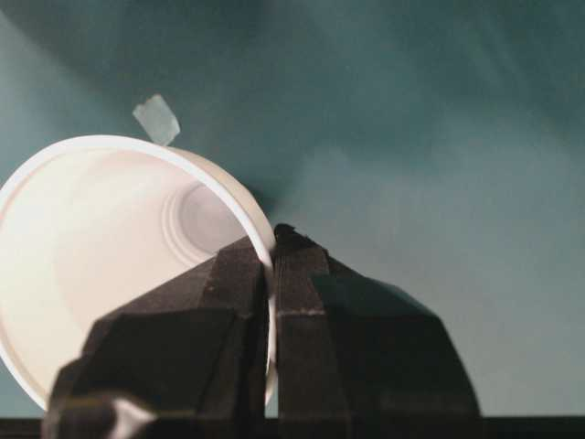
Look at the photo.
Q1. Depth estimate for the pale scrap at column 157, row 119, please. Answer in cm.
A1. 19.6

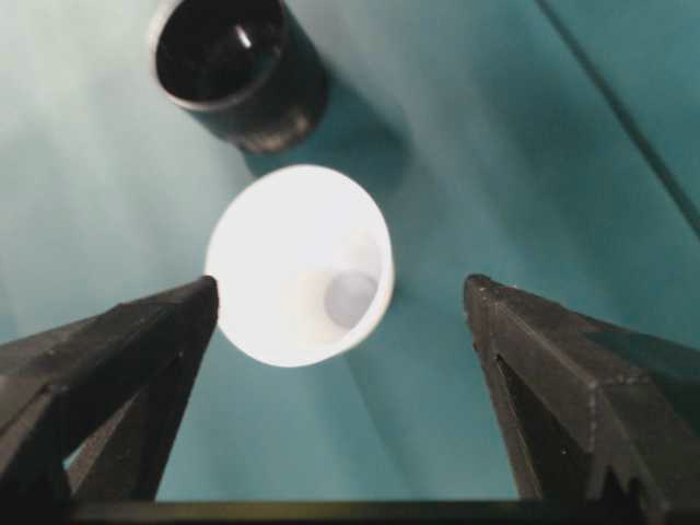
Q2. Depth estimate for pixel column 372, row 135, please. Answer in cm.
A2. 35.5

